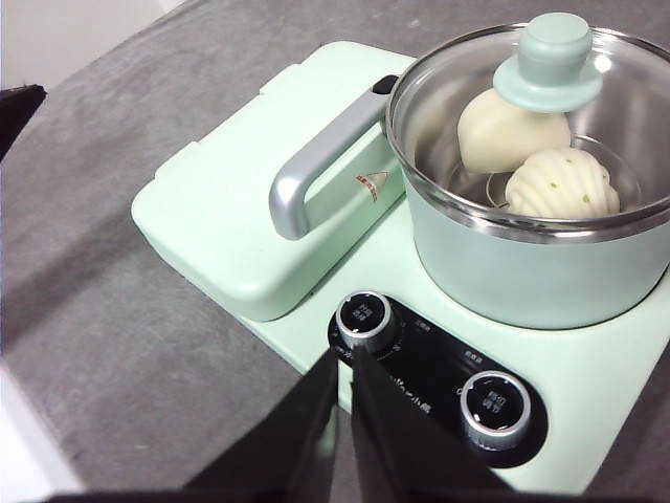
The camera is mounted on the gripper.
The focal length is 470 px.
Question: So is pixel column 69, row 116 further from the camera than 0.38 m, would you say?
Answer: yes

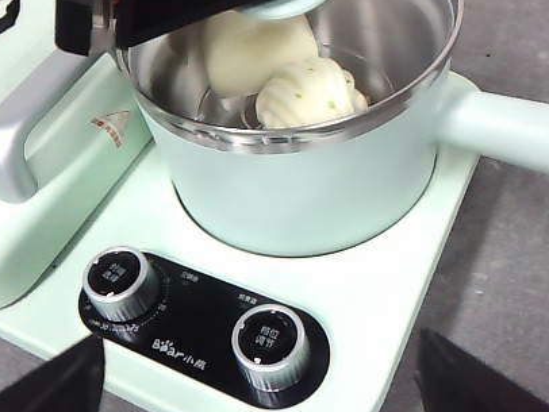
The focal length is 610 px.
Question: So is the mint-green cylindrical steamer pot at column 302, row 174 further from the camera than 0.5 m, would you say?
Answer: no

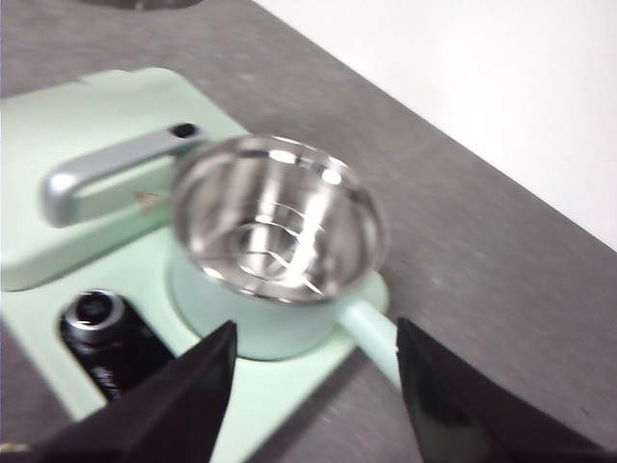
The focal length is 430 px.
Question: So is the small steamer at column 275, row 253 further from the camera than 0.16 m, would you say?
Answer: yes

